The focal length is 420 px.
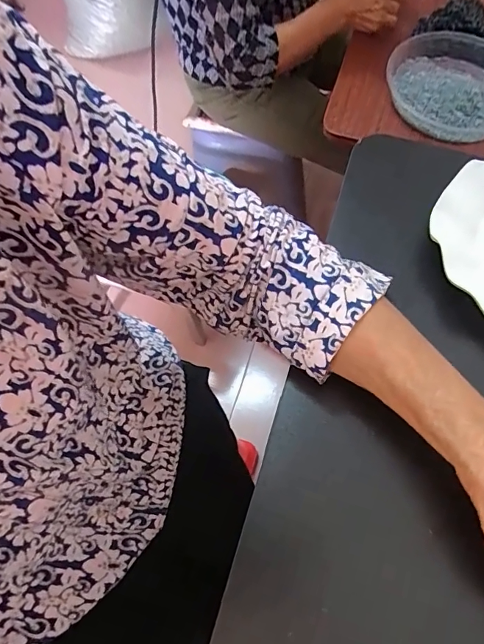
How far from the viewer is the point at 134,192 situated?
0.786 feet

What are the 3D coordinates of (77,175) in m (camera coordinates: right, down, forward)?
(-0.071, -0.063, 0.224)

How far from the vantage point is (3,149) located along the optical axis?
20.4cm

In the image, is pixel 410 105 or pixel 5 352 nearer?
pixel 5 352

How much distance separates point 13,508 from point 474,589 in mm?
317

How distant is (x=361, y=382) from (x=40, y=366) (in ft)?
0.625

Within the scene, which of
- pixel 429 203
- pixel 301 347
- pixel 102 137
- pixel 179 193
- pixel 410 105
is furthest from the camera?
pixel 410 105

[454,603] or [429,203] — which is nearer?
[454,603]

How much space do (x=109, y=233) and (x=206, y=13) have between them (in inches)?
28.12

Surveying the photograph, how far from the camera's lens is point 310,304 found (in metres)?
0.277

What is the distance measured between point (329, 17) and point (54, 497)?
0.999 m

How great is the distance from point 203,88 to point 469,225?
0.874 meters

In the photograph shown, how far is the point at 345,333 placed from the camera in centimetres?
26.4

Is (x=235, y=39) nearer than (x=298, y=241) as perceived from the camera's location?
No

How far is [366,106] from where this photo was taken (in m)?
0.824

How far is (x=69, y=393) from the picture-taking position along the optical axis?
0.280 meters

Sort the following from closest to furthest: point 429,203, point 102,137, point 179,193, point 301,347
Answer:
point 102,137 < point 179,193 < point 301,347 < point 429,203

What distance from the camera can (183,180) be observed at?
257 millimetres

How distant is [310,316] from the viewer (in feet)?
0.906

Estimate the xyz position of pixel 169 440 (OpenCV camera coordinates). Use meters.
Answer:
(-0.064, 0.116, 0.401)

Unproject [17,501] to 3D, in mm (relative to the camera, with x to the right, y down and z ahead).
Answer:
(-133, 113, 270)

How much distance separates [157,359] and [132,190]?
206 mm

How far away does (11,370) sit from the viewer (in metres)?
0.246
